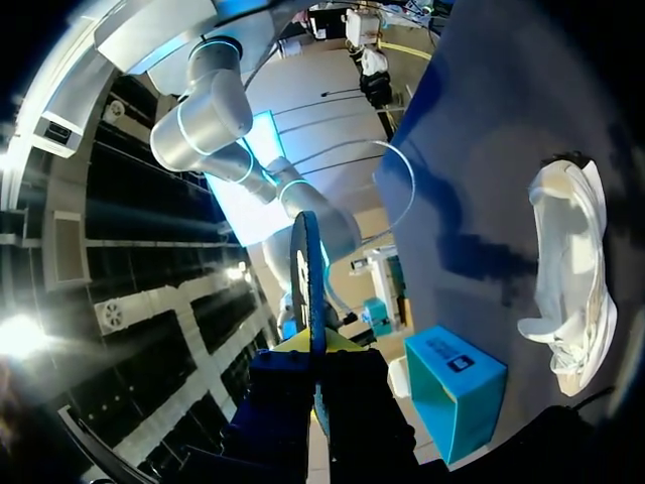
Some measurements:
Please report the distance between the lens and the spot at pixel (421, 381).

609mm.

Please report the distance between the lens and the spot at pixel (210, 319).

5157mm.

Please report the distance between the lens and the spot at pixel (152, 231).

4047mm.

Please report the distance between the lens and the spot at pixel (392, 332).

1718mm.

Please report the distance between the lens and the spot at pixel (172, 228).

4745mm.

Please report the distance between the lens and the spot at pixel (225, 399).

4300mm.

